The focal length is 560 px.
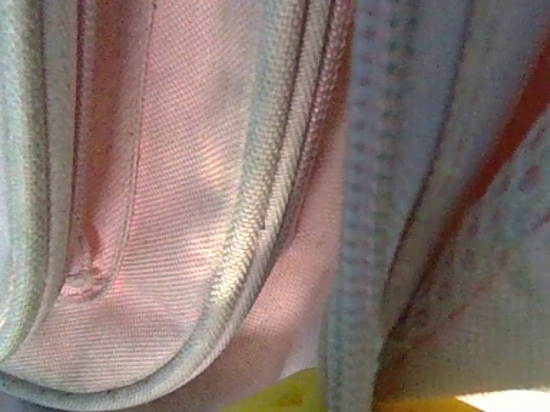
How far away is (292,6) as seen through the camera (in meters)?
0.080

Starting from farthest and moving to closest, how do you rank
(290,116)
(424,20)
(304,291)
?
(304,291)
(290,116)
(424,20)

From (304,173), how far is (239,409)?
0.039 meters

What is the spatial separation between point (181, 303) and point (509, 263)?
68 millimetres

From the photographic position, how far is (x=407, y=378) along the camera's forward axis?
3.09 inches

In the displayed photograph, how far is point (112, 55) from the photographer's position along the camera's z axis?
0.099 m

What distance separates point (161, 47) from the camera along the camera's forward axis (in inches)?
3.84

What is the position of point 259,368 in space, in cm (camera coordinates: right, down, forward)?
(-0.3, 3.7, 13.0)

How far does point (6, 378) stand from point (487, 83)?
0.133m

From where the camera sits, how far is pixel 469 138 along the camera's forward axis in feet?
0.235

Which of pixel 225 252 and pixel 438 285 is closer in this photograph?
pixel 438 285

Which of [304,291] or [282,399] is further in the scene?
[304,291]

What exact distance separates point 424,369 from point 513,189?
2.8 cm

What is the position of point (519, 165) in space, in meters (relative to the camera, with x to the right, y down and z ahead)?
(0.033, -0.005, 0.072)

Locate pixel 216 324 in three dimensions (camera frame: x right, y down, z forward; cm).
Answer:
(-1.1, 2.4, 11.4)

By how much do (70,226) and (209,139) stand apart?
1.36 inches

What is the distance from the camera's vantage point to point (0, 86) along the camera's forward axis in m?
0.096

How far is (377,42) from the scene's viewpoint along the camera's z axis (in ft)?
0.203

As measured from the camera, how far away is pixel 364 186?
6.7cm

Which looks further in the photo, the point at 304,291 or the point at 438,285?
the point at 304,291

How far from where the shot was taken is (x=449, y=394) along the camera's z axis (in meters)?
0.076

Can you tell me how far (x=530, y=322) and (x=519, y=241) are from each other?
12 millimetres

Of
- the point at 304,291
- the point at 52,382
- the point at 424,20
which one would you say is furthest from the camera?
the point at 52,382
